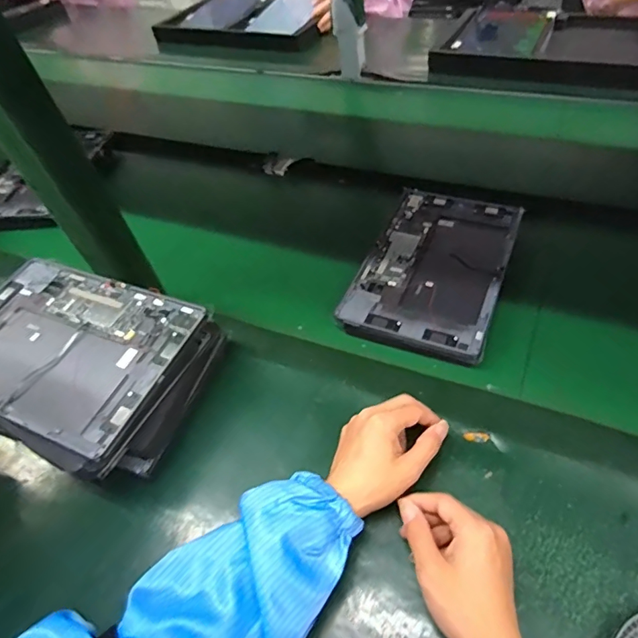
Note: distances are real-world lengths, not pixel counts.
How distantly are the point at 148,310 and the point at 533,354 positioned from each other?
40.9 cm

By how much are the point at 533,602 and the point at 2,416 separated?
1.556 feet

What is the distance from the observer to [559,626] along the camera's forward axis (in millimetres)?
329

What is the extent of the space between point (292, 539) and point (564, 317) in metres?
0.381

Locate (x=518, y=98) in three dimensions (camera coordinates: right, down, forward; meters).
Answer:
(0.382, -0.419, 0.844)

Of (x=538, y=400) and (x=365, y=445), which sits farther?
(x=538, y=400)

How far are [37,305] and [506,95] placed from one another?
0.851 meters

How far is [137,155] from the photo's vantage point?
2.935ft

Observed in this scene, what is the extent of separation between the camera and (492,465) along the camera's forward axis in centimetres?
40.7

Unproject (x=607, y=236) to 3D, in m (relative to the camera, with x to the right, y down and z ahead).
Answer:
(0.400, -0.114, 0.601)

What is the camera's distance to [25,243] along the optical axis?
75.1 cm

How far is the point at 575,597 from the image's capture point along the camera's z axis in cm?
33.9

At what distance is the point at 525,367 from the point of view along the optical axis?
0.468 meters

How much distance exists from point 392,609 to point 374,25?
1333 mm

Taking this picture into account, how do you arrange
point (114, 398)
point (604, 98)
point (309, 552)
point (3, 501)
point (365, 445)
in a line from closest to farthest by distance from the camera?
point (309, 552) → point (365, 445) → point (114, 398) → point (3, 501) → point (604, 98)

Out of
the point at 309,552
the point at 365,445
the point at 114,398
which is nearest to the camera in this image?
the point at 309,552

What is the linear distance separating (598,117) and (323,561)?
85.1 cm

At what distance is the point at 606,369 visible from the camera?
449mm

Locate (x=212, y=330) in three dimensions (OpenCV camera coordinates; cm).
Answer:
(-11.0, 1.2, 49.1)

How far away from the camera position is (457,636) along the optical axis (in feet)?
0.986

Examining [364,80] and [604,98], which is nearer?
[604,98]

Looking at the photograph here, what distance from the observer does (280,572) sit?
33.0 centimetres

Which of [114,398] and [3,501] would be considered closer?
[114,398]
